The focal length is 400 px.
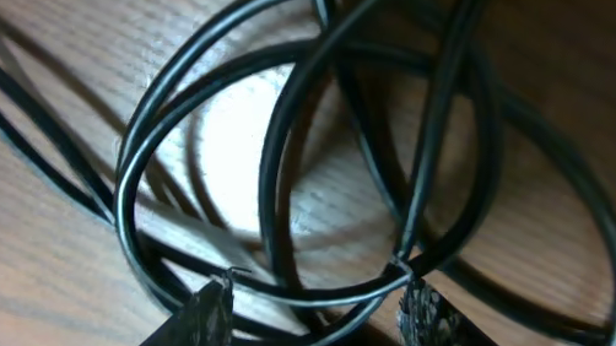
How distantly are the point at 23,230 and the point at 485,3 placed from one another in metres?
0.156

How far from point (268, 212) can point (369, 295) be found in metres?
0.037

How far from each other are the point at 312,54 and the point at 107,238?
95mm

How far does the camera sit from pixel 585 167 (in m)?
0.091

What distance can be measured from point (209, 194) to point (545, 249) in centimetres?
9.4

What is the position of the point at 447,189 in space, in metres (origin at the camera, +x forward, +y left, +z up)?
(0.102, -0.036, -0.004)

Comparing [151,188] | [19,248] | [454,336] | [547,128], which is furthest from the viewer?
[19,248]

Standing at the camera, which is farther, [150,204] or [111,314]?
[111,314]

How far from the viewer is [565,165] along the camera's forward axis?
91 millimetres

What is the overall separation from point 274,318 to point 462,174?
0.079 m

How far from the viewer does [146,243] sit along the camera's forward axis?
0.129 m

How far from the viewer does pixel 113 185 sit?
0.395 ft

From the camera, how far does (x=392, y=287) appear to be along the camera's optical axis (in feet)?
0.357

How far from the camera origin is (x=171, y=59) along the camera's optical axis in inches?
3.76

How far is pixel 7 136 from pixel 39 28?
34mm

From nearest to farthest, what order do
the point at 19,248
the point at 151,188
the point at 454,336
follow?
the point at 454,336, the point at 151,188, the point at 19,248

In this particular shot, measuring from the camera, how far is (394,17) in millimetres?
84

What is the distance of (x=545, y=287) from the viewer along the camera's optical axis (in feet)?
0.366

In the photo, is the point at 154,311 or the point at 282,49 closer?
the point at 282,49

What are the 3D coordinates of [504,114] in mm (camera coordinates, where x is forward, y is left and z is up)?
(89, -44, 13)

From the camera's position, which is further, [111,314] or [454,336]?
[111,314]

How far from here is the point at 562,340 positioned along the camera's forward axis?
11.7cm

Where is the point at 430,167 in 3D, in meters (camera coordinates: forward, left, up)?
(0.095, -0.029, 0.001)
